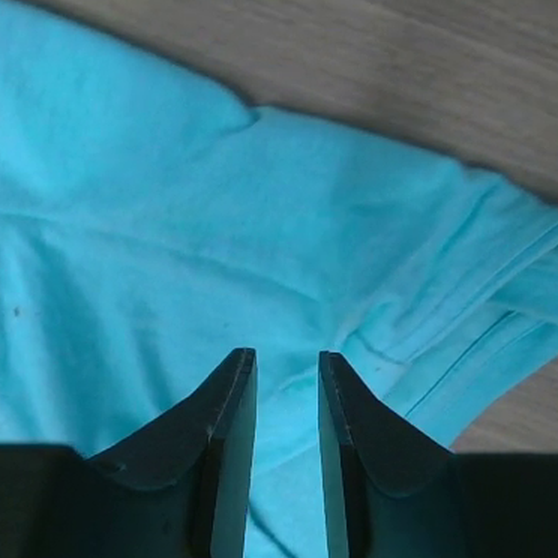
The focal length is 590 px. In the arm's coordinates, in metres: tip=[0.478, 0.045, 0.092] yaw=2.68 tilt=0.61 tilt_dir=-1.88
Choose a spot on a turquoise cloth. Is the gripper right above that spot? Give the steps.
Turquoise cloth: at (101, 224)
Where the gripper would land: (307, 289)
Error right in the picture ≈ -0.079 m
Error up in the picture ≈ 0.022 m
Picture right, in the arm's axes = (cos(yaw), sin(yaw)) = (cos(2.68), sin(2.68)) = (-0.895, 0.445)
Picture up, in the arm's axes = (-sin(yaw), cos(yaw)) = (-0.445, -0.895)
Move = error right × picture right + error up × picture up = -0.079 × (-0.895, 0.445) + 0.022 × (-0.445, -0.895) = (0.061, -0.055) m
Goal = tip + move = (0.478, 0.045) + (0.061, -0.055) = (0.539, -0.010) m
Distance to move = √(0.061² + (-0.055)²) = 0.082 m
Lined up (within 0.02 m)? 0.082 ≥ 0.02, so no
